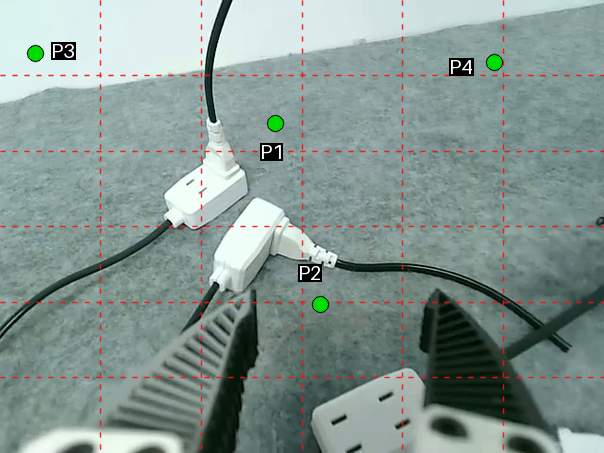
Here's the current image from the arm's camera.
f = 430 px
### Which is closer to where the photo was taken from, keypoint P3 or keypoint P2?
keypoint P2

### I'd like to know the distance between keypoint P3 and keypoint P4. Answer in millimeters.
421

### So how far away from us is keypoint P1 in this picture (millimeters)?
352

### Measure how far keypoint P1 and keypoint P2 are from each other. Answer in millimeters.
180

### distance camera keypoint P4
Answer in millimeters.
407

